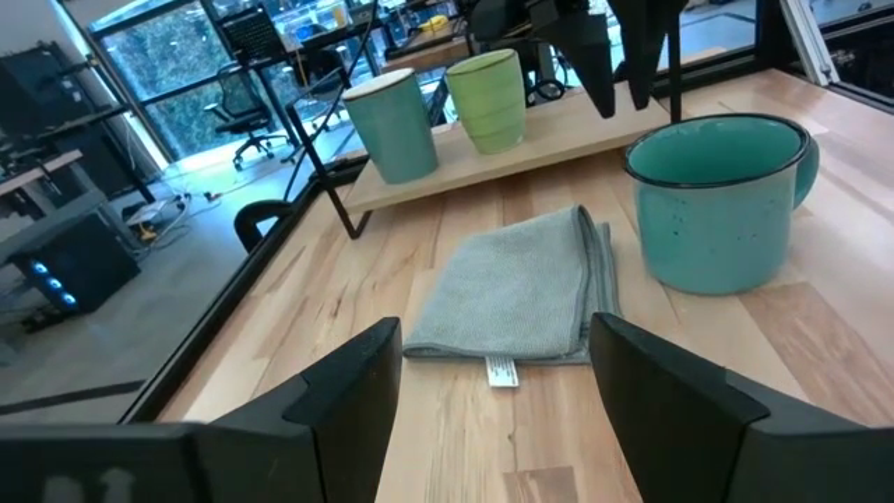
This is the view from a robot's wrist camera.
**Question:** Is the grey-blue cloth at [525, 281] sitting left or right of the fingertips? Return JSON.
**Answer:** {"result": "right"}

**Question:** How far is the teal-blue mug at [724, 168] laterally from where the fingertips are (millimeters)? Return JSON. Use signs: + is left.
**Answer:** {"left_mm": -198}

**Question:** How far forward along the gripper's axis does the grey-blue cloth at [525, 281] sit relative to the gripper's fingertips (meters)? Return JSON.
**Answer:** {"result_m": 0.254}

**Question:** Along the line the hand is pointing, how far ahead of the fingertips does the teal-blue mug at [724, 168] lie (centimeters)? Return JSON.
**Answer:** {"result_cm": 25.1}

